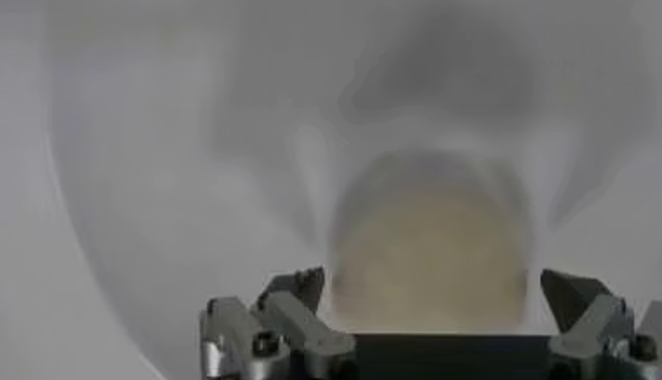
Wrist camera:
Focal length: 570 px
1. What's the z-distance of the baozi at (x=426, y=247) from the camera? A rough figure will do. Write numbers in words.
two hundred forty-four millimetres
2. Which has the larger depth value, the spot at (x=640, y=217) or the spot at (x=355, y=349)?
the spot at (x=640, y=217)
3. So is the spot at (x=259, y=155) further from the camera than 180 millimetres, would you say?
yes
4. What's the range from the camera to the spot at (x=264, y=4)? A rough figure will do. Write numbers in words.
two hundred thirty millimetres
